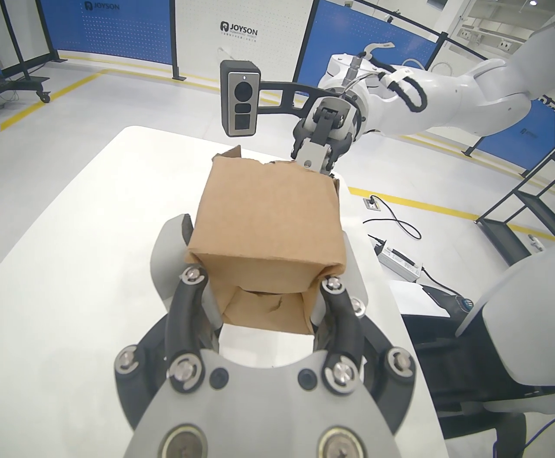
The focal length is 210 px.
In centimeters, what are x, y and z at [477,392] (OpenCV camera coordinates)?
(58.1, 43.6, 49.9)

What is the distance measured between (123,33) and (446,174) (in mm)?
4064

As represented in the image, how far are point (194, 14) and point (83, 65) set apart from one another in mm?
1519

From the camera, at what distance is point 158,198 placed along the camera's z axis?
378mm

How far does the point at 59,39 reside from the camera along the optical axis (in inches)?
81.87

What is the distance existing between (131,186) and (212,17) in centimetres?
277.2

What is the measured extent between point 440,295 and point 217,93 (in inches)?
111.01

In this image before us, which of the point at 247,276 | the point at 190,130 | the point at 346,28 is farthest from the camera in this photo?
the point at 346,28

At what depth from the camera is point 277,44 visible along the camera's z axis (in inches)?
87.74

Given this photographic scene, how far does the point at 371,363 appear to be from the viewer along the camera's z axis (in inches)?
2.81

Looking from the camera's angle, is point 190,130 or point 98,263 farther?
point 190,130

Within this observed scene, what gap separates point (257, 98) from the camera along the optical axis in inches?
8.12

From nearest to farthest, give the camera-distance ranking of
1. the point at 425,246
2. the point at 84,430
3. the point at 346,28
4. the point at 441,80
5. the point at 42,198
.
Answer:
1. the point at 84,430
2. the point at 441,80
3. the point at 42,198
4. the point at 425,246
5. the point at 346,28

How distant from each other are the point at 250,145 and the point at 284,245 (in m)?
1.925

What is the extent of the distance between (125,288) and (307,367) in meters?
0.283

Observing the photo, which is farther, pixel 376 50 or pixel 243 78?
pixel 376 50

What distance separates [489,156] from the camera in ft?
10.117

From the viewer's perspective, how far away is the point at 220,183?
116 millimetres

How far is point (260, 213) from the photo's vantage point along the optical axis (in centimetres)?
10.6

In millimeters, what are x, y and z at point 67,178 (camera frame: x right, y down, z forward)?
(-1152, -320, 1141)

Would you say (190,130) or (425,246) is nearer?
(425,246)

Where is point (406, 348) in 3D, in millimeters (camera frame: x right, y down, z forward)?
(220, 178, 309)

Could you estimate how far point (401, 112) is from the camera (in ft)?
0.877
